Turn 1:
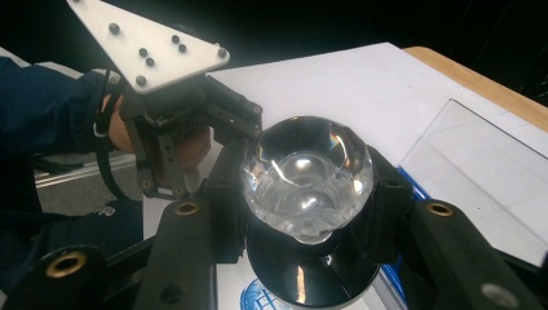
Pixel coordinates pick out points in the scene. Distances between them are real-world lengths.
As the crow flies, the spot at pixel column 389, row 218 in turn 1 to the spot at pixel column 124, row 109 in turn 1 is 19.2 cm.
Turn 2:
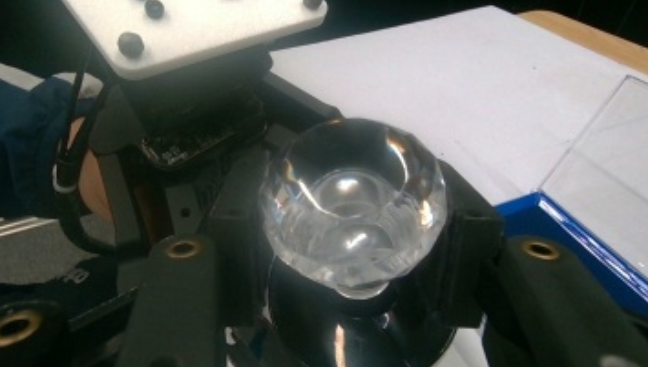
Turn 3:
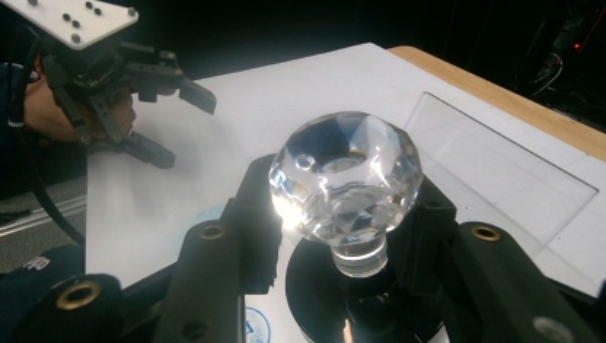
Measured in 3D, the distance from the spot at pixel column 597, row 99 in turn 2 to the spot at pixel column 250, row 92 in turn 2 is 36.7 cm.
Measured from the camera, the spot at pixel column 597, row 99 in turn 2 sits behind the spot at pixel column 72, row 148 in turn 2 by 19.8 cm.
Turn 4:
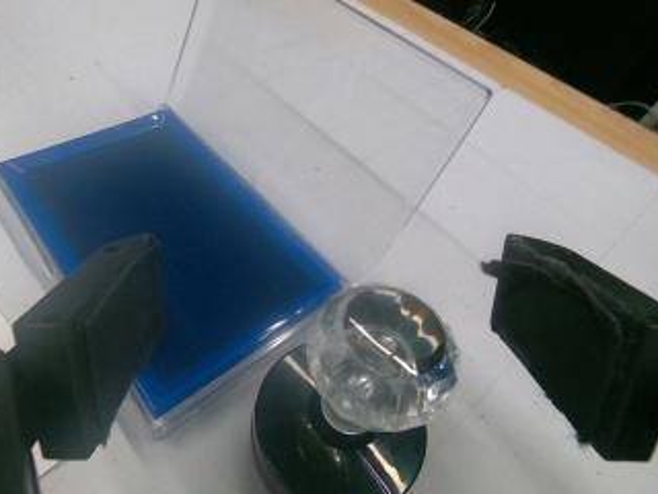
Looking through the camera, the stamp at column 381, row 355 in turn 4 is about 9.3 cm away.
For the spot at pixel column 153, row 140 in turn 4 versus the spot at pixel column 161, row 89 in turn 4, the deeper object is the spot at pixel column 161, row 89 in turn 4.
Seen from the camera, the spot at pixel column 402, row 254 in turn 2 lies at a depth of 7.1 cm.
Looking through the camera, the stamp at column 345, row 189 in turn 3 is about 6.9 cm away.
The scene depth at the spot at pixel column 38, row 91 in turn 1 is 26.8 cm.
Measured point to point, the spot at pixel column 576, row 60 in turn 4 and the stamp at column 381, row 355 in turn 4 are 177.2 cm apart.
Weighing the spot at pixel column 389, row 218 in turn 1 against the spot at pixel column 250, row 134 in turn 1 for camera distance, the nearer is the spot at pixel column 389, row 218 in turn 1.
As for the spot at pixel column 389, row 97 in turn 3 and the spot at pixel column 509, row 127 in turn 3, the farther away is the spot at pixel column 389, row 97 in turn 3.
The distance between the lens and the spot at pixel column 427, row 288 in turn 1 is 6.1 cm.
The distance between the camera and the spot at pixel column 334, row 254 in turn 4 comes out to 20.4 cm.
